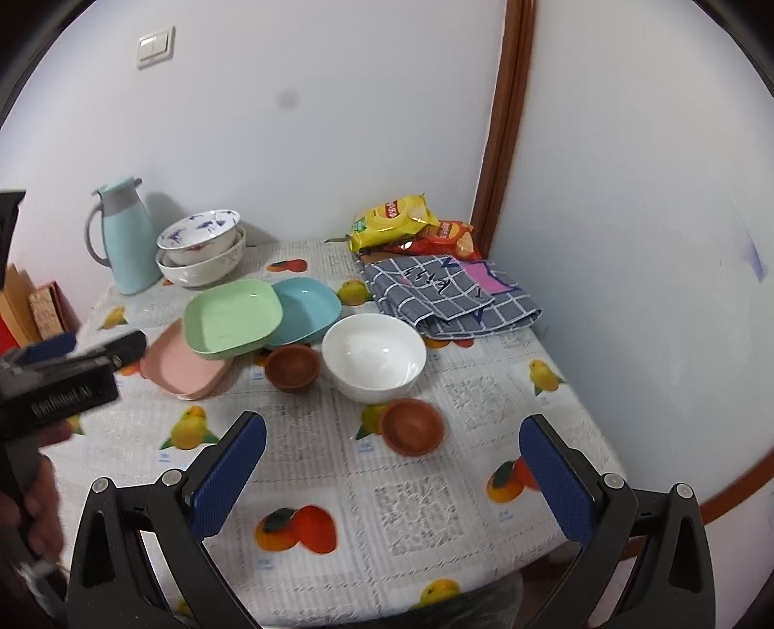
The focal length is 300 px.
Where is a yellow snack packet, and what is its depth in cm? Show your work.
Location: (393, 221)
Opposite edges: (350, 237), (428, 209)
Size in the image = √((428 − 350)² + (237 − 209)²) = 83 px
Actual size ≈ 16.4 cm
Distance from the camera = focal length × actual size ÷ size in the image = 300 × 16.4 ÷ 83 = 59.3 cm
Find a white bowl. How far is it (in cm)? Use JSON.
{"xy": [375, 357], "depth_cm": 39.4}
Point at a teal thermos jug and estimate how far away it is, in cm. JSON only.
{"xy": [141, 271], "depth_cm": 44.4}
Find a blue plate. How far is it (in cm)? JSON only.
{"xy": [310, 304], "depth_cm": 46.5}
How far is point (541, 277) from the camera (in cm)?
60.6
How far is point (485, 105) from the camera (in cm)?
55.2
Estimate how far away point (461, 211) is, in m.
0.745
